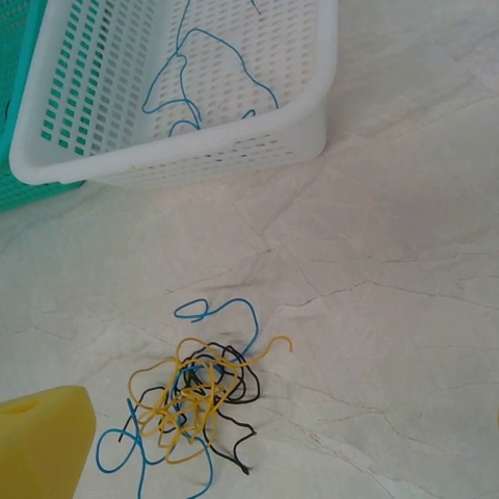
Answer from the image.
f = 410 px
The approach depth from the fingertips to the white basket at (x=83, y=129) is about 12.0 in.
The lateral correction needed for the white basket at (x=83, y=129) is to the left.
